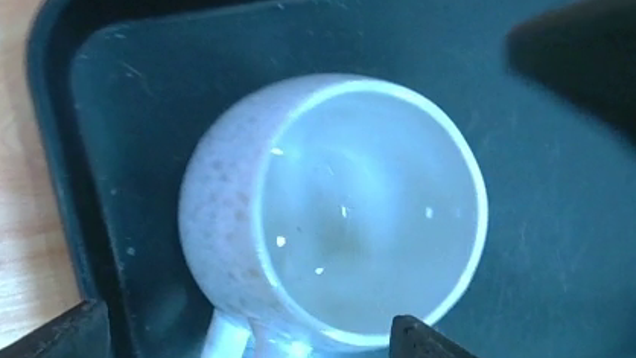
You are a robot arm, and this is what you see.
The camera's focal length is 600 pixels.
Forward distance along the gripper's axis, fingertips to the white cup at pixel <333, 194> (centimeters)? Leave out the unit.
10.1
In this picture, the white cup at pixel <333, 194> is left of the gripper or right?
right
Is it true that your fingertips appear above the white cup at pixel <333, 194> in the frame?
no
